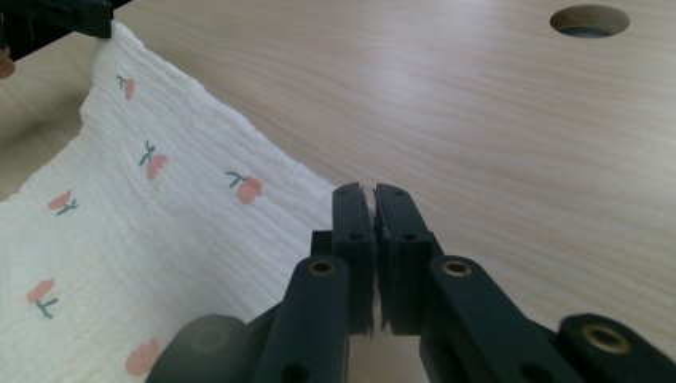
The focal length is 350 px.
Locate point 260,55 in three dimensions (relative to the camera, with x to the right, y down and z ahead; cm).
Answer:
(-7.0, -12.6, 31.7)

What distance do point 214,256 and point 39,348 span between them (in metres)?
0.102

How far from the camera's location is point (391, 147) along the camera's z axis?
0.210 metres

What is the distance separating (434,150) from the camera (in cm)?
20.2

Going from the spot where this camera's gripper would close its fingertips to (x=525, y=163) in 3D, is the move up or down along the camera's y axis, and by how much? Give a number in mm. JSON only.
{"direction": "up", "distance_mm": 24}

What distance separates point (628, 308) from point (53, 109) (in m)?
0.455

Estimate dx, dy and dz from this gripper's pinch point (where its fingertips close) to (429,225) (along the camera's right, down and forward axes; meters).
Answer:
(0.037, 0.008, 0.059)

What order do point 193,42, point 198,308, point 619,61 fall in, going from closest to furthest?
point 198,308 → point 619,61 → point 193,42

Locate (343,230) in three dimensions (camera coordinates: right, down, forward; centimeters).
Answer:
(0.2, 0.9, 8.1)

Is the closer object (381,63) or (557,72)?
(557,72)

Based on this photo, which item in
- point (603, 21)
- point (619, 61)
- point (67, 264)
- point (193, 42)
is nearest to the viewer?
point (67, 264)

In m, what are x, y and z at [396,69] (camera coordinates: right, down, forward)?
(0.045, -0.093, 0.260)

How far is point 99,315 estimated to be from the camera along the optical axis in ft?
0.561

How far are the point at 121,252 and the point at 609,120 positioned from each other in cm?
28.0

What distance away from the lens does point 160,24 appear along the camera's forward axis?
0.419 meters

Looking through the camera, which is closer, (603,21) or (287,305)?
(287,305)

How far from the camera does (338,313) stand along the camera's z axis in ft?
0.188

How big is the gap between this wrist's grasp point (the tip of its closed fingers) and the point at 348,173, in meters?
0.093

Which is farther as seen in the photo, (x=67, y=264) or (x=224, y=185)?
(x=67, y=264)

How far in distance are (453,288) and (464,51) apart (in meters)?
0.242

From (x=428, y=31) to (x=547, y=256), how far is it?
8.34 inches

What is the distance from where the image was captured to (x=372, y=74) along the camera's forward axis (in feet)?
0.862

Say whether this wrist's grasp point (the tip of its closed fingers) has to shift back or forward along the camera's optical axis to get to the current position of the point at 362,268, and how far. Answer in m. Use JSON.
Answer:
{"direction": "back", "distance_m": 0.034}

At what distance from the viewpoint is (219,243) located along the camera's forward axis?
6.37 inches

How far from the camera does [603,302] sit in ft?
0.443

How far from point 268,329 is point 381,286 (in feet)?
0.110

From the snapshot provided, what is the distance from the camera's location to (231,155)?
17.4 centimetres
